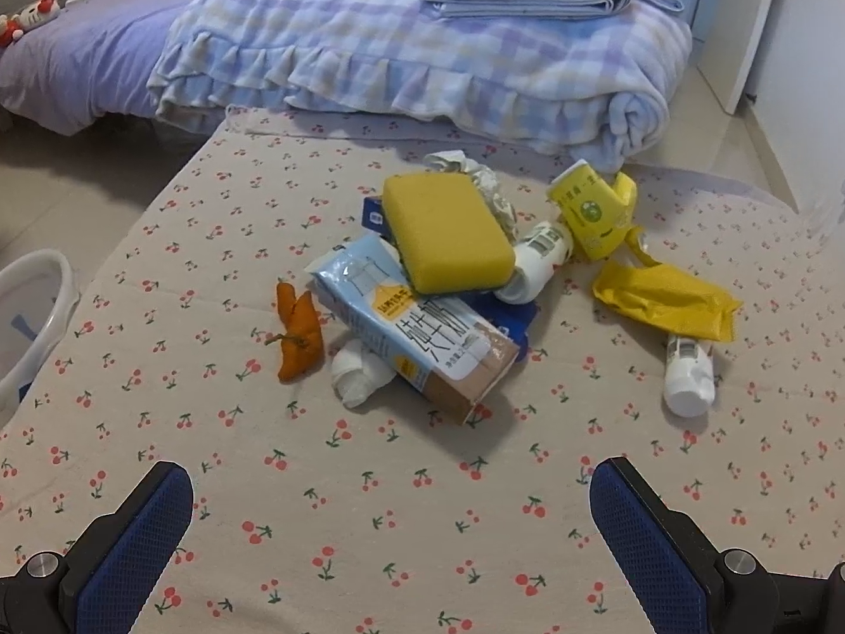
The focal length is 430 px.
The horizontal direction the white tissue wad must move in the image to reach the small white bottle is right.
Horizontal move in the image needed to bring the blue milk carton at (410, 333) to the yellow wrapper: right.
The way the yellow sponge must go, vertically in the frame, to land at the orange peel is down.
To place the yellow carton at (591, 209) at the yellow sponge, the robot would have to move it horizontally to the left in the image.
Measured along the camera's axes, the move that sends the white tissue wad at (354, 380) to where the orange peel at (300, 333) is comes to 3.8 cm left, 2.8 cm up and 2.1 cm forward.
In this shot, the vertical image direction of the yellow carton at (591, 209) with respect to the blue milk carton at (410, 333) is up.
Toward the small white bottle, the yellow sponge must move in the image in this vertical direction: down.
